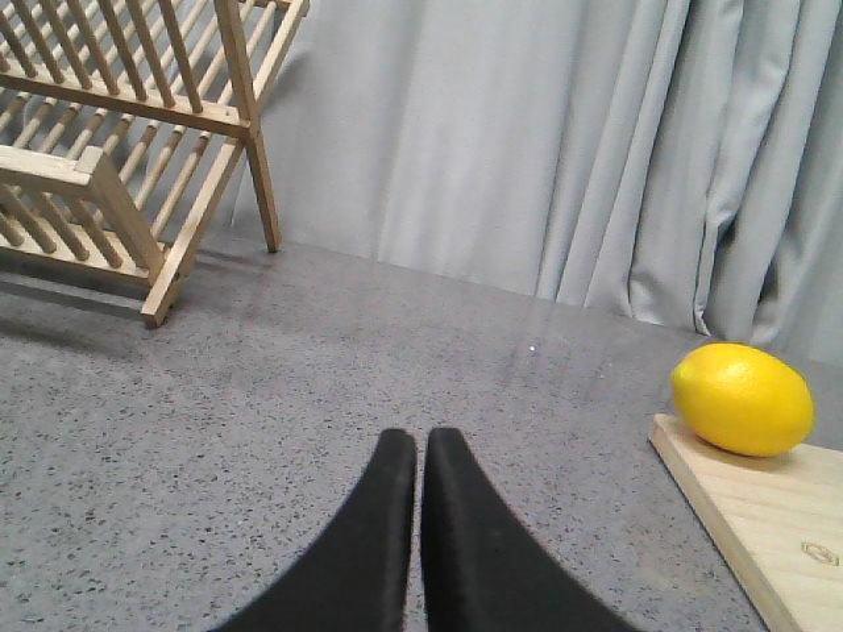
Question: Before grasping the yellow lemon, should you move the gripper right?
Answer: yes

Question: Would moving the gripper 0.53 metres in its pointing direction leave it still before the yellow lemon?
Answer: no

